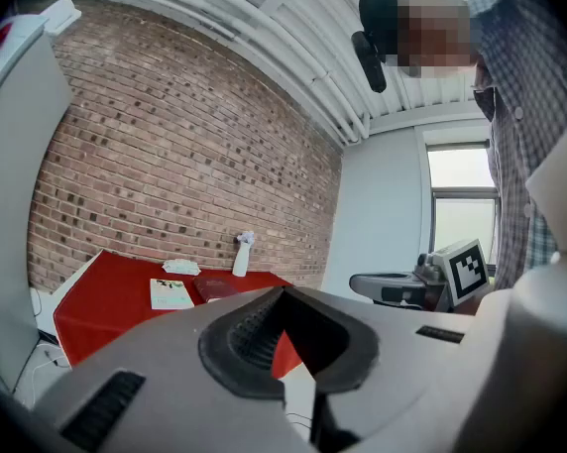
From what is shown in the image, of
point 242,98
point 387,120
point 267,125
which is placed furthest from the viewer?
point 387,120

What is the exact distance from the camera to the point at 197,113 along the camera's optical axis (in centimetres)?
75.2

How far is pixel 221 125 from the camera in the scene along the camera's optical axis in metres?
0.877

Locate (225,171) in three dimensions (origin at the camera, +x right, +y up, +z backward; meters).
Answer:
(-0.404, 0.377, -0.956)

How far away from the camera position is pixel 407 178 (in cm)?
139.3

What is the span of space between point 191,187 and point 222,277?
0.593 metres

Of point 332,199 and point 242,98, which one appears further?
point 332,199

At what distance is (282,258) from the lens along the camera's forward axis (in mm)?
1393

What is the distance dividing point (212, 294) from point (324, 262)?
1606 millimetres

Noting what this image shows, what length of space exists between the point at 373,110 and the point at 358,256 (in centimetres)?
190.5

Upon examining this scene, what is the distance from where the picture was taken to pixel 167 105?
611 millimetres

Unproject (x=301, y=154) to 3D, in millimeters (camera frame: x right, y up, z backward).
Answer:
(193, 749, -1437)

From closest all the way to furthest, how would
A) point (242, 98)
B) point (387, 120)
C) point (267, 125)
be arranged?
point (242, 98) < point (267, 125) < point (387, 120)

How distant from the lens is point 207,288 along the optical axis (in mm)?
572

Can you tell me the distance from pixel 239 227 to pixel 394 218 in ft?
5.326

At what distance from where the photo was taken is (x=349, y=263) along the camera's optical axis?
68.98 inches

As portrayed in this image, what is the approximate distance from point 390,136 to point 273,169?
171.3 cm

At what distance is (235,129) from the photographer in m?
0.948

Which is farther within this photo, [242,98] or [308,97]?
[308,97]

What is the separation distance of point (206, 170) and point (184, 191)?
196mm

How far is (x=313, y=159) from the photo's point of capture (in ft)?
5.166

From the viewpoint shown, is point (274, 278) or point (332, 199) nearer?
point (274, 278)

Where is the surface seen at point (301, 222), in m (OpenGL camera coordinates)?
(0.189, 0.040, -1.533)
